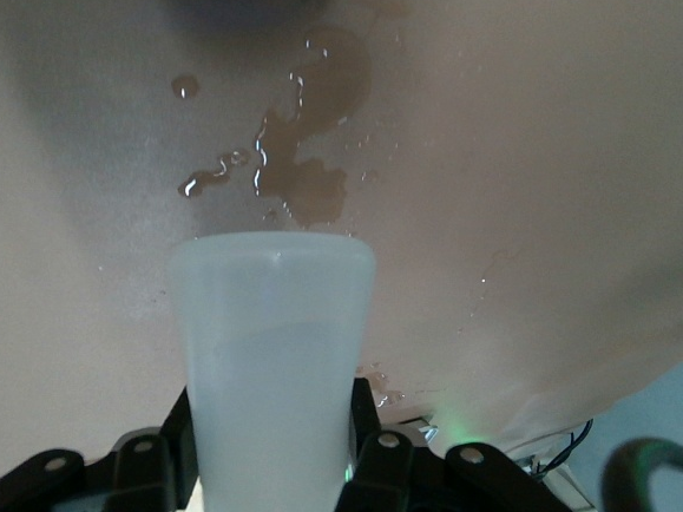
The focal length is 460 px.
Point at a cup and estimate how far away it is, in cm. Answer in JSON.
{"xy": [270, 303], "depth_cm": 12.9}
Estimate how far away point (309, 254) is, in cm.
13.5
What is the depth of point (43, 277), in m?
0.252
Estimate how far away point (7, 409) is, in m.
0.334
